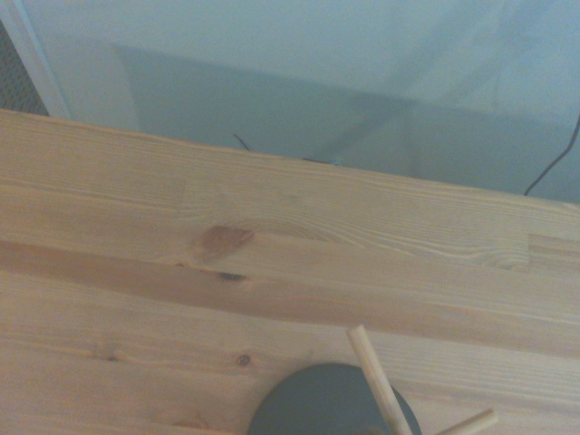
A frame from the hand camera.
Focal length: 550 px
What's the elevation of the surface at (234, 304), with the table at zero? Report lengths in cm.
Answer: 0.0 cm.
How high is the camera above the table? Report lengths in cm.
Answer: 50.1 cm.
